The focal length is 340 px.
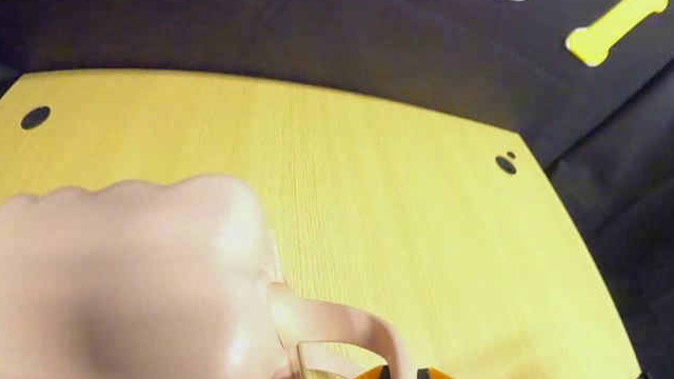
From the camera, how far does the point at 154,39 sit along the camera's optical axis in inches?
15.83

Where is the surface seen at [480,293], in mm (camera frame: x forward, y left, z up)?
(403, -190, -159)

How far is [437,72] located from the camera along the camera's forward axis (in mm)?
552

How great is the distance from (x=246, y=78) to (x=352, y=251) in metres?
0.387

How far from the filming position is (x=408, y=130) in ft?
1.946

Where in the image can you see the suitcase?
(136, 328)

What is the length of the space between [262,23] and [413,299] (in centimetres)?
46.5

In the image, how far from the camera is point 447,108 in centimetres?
64.8

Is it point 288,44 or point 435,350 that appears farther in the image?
point 288,44

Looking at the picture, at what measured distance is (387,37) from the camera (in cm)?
47.4

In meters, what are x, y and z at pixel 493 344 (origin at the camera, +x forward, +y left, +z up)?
(0.350, -0.191, -0.224)

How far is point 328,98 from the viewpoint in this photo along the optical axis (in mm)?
583

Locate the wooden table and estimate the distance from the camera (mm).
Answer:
(389, 202), 463 mm

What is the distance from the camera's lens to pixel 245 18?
408 millimetres

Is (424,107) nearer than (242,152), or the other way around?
(242,152)

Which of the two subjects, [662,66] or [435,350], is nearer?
[435,350]

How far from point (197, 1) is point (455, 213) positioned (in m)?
0.522

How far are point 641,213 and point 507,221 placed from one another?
1.797 feet

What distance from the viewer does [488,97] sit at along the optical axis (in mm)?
615
